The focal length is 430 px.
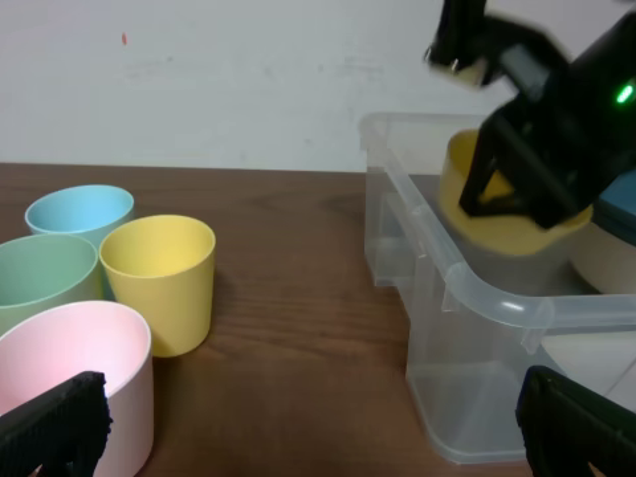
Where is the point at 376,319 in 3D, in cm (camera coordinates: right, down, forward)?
(4.9, 6.8, 36.0)

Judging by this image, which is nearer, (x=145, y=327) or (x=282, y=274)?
(x=145, y=327)

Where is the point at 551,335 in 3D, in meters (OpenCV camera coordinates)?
(0.099, 0.041, 0.184)

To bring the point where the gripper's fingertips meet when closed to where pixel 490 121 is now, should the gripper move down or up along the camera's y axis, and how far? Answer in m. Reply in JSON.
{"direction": "up", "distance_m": 0.094}

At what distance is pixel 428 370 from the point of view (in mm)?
259

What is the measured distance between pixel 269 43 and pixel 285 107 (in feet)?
0.264

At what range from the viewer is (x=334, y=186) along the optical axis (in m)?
0.576

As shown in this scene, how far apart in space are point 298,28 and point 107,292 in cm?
37.7

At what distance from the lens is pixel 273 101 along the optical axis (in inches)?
21.84

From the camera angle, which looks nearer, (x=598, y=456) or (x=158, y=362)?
(x=598, y=456)

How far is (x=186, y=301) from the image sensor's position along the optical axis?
287 mm

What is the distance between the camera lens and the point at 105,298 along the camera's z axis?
0.302m

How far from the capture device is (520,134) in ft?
0.714

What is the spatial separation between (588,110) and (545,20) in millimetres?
397

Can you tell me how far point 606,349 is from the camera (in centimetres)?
19.6

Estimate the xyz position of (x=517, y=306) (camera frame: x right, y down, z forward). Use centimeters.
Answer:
(8.2, 2.8, 17.8)

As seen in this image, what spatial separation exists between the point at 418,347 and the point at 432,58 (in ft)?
0.573

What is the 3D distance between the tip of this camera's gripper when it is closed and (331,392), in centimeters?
21.4

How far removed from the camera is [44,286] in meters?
0.299

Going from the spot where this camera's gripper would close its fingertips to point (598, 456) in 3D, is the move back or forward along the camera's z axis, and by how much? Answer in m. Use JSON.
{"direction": "back", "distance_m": 0.023}

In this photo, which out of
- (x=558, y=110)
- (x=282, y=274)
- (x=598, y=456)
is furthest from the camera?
(x=282, y=274)

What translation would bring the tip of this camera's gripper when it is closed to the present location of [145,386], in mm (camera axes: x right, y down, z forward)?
(-85, 42, 123)

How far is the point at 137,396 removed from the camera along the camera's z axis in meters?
0.213

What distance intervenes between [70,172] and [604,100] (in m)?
0.598

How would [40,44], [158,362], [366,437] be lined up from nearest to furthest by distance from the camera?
[366,437] → [158,362] → [40,44]

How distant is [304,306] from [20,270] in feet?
0.696

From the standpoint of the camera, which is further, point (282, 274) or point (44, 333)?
point (282, 274)
